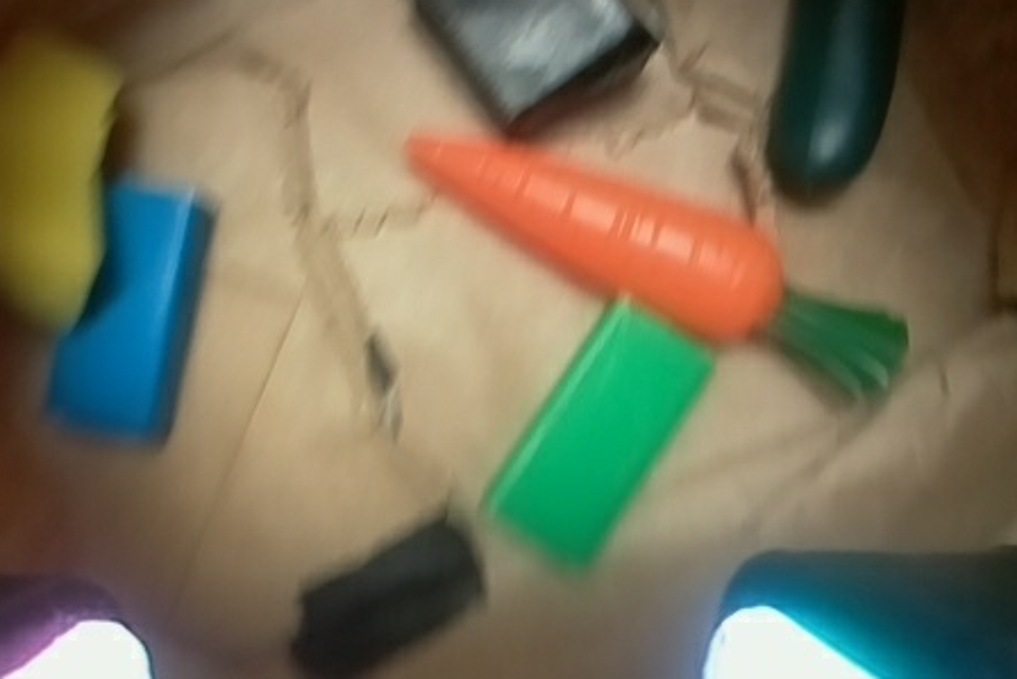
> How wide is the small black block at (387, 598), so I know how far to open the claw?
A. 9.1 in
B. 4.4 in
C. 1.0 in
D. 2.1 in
C.
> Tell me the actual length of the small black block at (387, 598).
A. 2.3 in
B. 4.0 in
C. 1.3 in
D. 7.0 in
A.
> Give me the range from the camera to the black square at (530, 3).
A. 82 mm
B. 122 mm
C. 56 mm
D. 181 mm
D.
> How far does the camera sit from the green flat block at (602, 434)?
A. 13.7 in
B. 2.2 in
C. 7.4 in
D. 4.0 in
C.
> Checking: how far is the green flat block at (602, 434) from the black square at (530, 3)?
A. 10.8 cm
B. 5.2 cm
A.
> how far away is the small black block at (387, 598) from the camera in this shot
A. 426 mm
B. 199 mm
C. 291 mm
B.
